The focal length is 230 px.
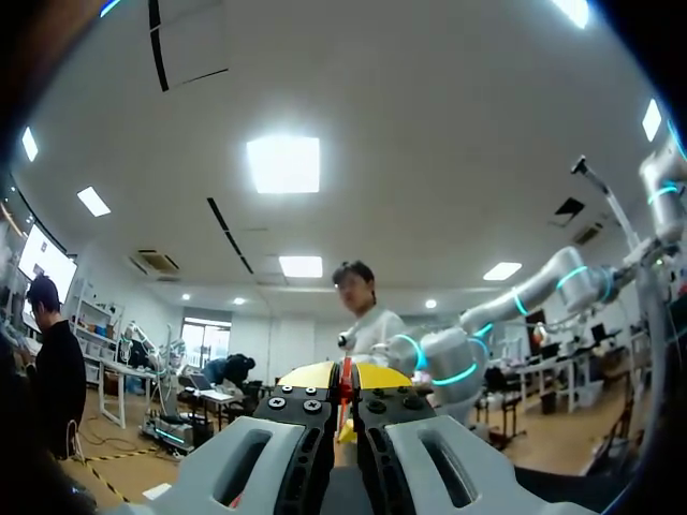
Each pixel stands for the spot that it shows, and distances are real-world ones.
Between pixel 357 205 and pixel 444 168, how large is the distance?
0.940 meters

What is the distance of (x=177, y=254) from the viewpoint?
2.800m

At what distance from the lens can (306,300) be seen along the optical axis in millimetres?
4256

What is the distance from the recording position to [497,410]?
9.038ft

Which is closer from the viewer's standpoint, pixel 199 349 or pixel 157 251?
pixel 157 251

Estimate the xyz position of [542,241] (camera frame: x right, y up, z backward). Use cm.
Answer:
(332.0, 40.2, -282.9)

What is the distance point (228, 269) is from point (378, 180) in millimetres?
2726

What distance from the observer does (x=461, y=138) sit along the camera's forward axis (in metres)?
1.513

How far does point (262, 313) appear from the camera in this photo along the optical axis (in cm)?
489.7

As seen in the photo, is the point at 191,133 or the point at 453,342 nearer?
the point at 453,342

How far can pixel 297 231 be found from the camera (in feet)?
8.440

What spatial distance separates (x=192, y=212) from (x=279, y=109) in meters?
1.600

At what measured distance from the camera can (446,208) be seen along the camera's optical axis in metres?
2.293

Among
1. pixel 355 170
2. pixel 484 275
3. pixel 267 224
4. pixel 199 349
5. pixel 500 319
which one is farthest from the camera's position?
pixel 199 349

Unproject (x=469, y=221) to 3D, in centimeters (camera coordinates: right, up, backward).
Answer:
(148.1, 53.7, -247.4)

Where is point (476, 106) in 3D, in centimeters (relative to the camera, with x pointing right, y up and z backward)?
(97.2, 121.2, -121.4)

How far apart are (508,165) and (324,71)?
1848 millimetres

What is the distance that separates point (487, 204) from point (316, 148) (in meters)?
1.949

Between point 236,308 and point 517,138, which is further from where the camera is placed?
point 236,308

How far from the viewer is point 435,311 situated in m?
5.125

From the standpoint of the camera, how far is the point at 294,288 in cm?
382.6

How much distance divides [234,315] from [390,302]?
3568mm

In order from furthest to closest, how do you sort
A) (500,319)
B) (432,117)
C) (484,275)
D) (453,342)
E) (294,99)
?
(484,275), (432,117), (294,99), (500,319), (453,342)
